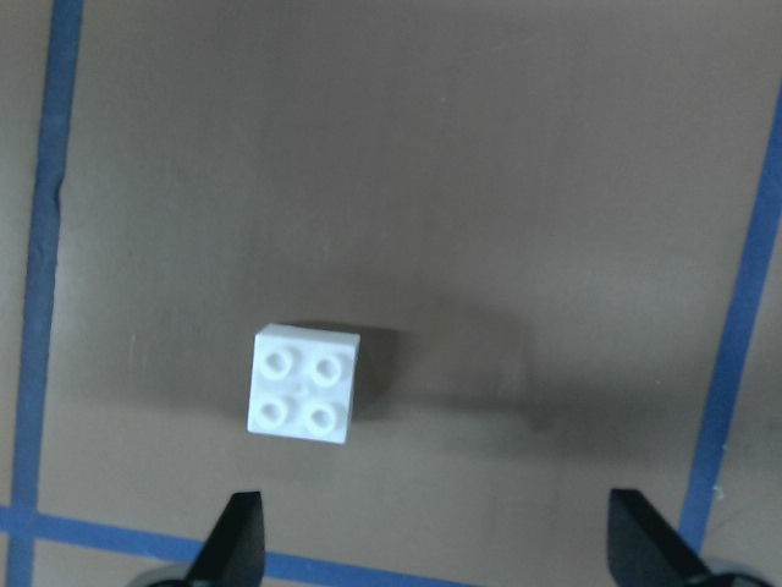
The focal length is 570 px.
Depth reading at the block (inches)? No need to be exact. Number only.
7
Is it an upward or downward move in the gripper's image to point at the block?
up
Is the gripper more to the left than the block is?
no
